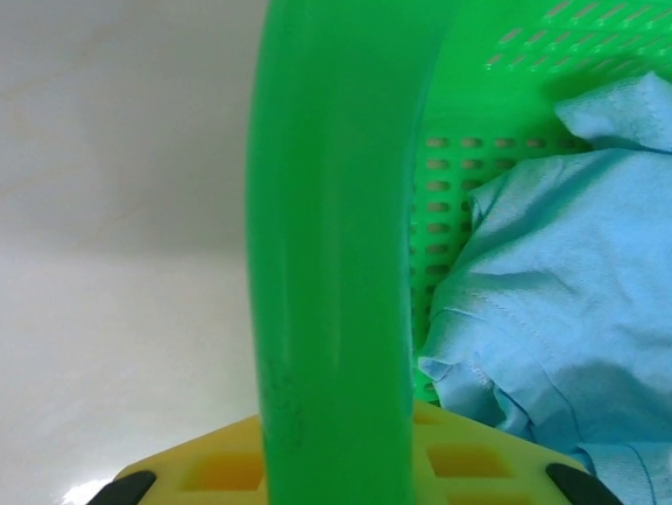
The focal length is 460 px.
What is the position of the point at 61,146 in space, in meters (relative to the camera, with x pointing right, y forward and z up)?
(-0.071, 0.118, 0.027)

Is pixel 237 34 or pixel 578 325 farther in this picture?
pixel 578 325

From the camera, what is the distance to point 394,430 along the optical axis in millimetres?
50

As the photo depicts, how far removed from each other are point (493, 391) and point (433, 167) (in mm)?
74

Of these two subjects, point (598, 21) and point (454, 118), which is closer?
point (598, 21)

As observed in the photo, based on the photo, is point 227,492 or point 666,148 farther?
point 666,148

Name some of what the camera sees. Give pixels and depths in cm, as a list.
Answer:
- blue cloth (574, 296): 14.8 cm

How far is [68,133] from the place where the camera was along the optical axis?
11.8 centimetres

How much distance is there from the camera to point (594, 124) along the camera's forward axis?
0.136 metres

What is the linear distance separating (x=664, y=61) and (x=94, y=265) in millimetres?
174

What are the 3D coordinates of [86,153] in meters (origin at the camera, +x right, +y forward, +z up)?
(-0.065, 0.120, 0.026)

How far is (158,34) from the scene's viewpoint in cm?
11.9

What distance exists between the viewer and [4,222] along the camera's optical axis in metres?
0.117

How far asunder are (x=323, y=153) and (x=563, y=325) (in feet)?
0.420

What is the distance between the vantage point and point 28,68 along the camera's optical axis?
0.113 metres

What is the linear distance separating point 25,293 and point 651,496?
7.25 inches

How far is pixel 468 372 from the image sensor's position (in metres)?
0.144

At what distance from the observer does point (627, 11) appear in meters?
0.110
